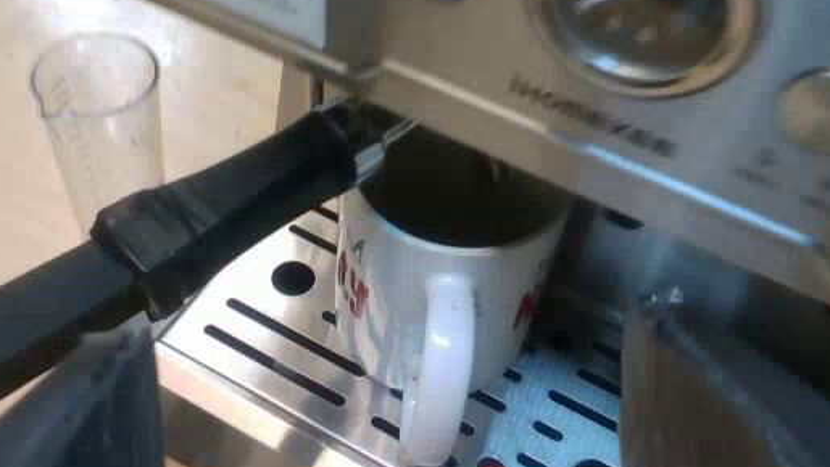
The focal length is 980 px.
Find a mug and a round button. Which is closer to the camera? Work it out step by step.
Mug: at (448, 235), depth ≈ 33.1 cm
Round button: at (829, 107), depth ≈ 18.7 cm
Compare the depths: 18.7 < 33.1
Closer to the camera: round button
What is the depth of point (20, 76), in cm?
57.3
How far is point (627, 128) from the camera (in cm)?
21.4
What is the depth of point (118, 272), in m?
0.247
